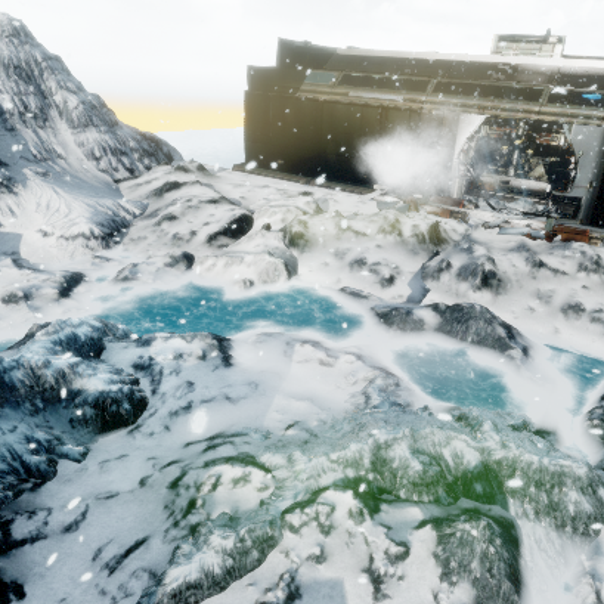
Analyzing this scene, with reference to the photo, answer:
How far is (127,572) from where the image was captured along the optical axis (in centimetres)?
472

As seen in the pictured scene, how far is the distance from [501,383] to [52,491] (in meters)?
6.60

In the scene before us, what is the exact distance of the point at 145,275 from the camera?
445 inches

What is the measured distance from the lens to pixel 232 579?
459 cm

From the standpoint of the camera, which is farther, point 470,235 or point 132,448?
point 470,235

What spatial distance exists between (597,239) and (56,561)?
12.4 m

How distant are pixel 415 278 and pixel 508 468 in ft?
19.8

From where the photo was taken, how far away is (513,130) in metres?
19.1

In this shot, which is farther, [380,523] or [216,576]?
[380,523]

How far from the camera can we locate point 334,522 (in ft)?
16.0

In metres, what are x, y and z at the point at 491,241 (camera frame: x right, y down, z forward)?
(5.15, -1.66, 12.19)

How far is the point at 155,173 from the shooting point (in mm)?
16812

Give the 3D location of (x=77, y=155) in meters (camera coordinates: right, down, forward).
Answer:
(-7.23, -4.86, 16.38)

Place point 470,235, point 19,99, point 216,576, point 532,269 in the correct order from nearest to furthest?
point 216,576 → point 532,269 → point 470,235 → point 19,99

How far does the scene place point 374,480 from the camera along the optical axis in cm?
544

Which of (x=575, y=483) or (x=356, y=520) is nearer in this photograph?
(x=356, y=520)

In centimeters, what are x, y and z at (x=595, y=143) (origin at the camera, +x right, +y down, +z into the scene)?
(792, -427, 1162)

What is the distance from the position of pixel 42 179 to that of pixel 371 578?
1443 centimetres

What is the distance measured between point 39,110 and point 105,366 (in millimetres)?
12542

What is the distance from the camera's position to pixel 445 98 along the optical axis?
14.3m

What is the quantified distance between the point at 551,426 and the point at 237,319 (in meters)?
6.23

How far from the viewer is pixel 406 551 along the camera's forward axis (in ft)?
15.1

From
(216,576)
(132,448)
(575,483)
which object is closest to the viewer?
(216,576)
